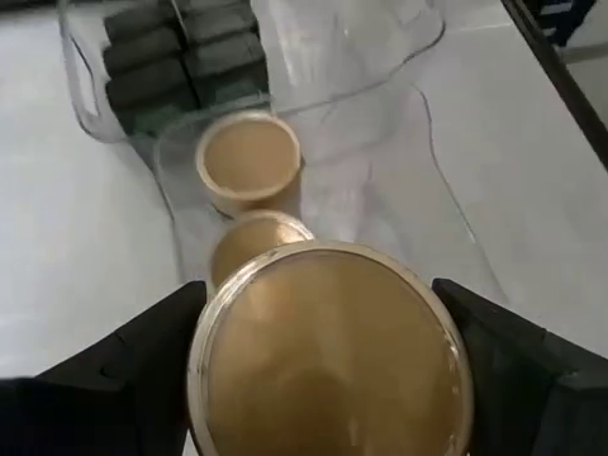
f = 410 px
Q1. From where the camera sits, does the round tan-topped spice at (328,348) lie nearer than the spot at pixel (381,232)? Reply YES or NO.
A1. YES.

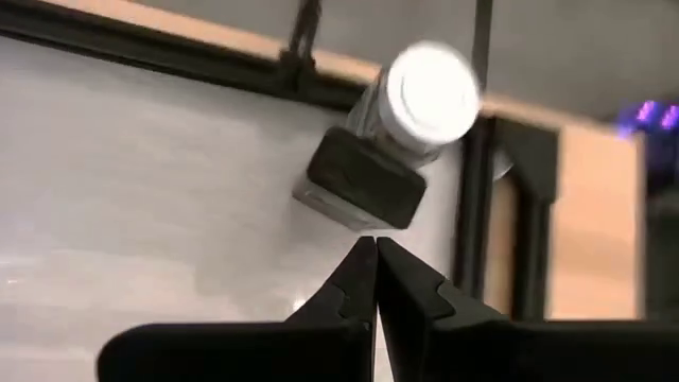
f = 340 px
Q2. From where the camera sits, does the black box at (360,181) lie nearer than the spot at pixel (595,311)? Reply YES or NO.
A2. YES.

